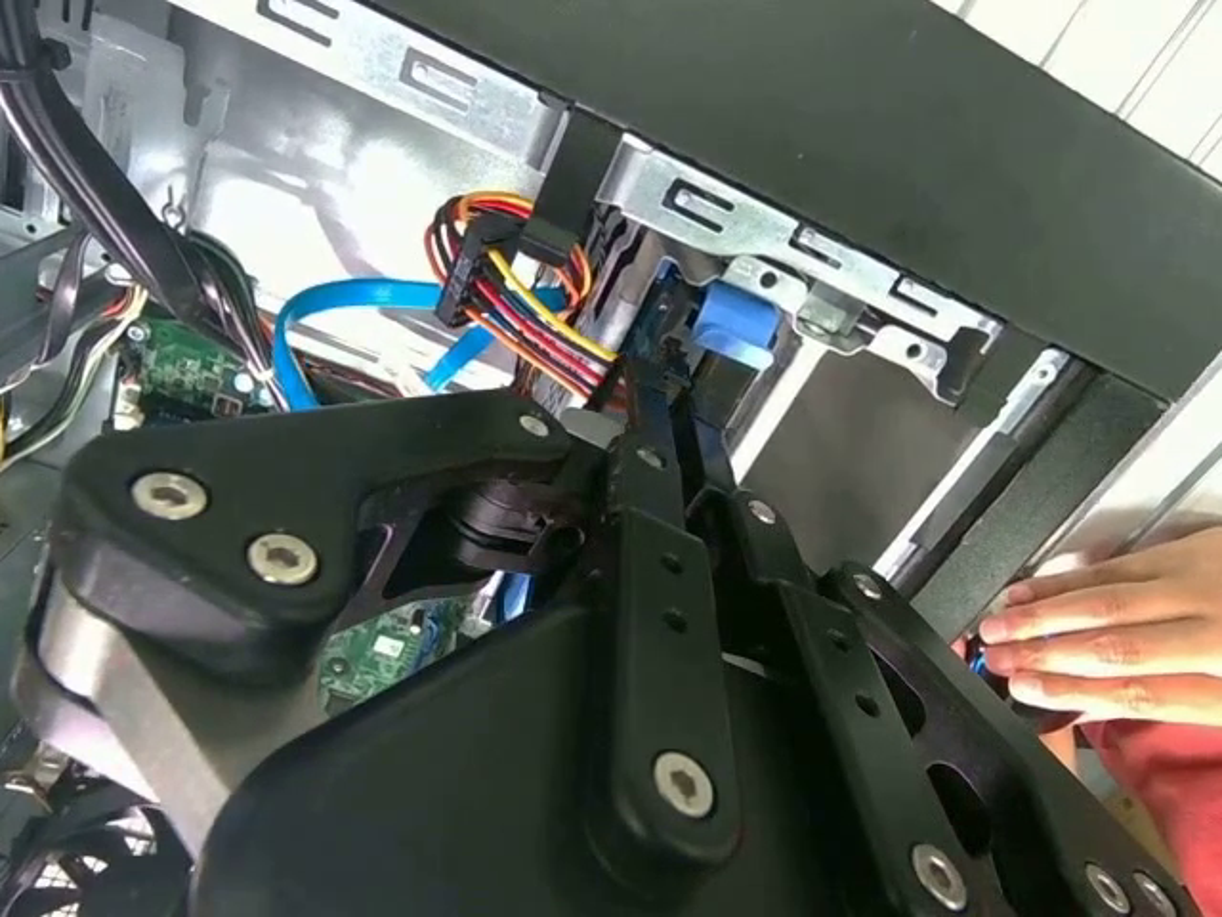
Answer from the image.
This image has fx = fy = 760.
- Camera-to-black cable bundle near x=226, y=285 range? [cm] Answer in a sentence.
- The depth is 22.8 cm.
